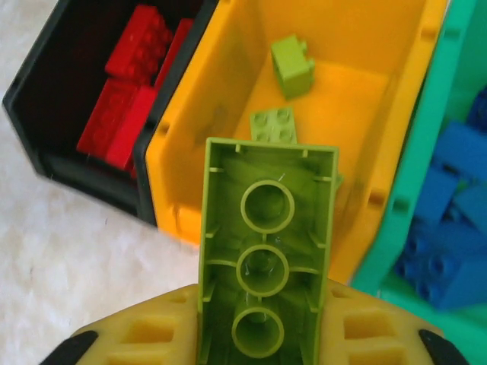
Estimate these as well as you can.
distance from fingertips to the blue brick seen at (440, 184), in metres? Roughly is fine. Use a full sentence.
The distance separating the blue brick seen at (440, 184) from the fingertips is 0.14 metres.
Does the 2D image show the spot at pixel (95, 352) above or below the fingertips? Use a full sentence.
In the 2D image, the spot at pixel (95, 352) is below the fingertips.
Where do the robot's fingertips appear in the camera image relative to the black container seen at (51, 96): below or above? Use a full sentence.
The robot's fingertips appear below the black container seen at (51, 96) in the camera image.
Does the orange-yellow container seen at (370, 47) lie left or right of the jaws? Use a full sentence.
To bring the tool in line with the orange-yellow container seen at (370, 47), nudge it right.
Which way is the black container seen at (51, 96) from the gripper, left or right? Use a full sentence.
Horizontally, the black container seen at (51, 96) is offset from the gripper to the left.
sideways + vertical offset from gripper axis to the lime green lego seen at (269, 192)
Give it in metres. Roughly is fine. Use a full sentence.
For a straight-on approach to the lime green lego seen at (269, 192), shift the end effector 0.01 metres right and 0.04 metres up.
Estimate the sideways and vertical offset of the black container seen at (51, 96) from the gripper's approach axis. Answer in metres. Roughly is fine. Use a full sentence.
To center the black container seen at (51, 96) on the tool axis, the gripper moves 0.14 metres left and 0.04 metres up.
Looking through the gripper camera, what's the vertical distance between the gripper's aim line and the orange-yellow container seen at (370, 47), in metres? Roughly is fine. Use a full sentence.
In the tool frame, the up-or-down offset from the tool line to the orange-yellow container seen at (370, 47) is 0.07 metres up.
